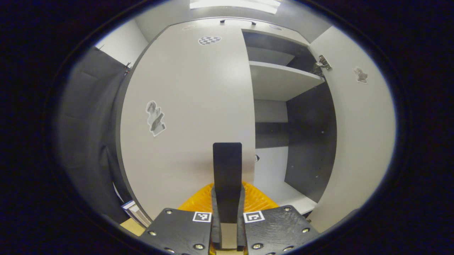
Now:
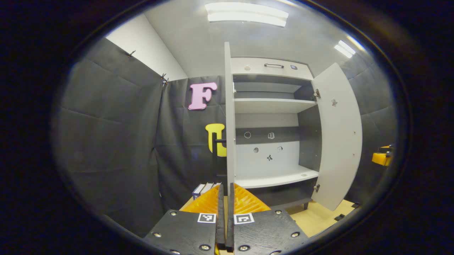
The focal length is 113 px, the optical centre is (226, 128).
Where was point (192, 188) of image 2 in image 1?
hidden
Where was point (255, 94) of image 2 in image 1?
hidden
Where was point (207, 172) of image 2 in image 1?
hidden
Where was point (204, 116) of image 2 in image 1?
hidden
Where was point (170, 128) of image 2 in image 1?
hidden
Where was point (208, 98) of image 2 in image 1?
hidden
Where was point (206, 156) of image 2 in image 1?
hidden
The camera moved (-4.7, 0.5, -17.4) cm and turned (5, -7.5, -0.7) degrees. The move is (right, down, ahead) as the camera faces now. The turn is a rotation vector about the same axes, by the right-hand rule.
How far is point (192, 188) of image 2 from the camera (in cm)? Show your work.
Same point in image 1: hidden, so can't triangulate
Depth by eye ≈ 91.1 cm
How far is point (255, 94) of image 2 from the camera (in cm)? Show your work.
Same point in image 1: hidden, so can't triangulate
Depth by eye ≈ 72.4 cm
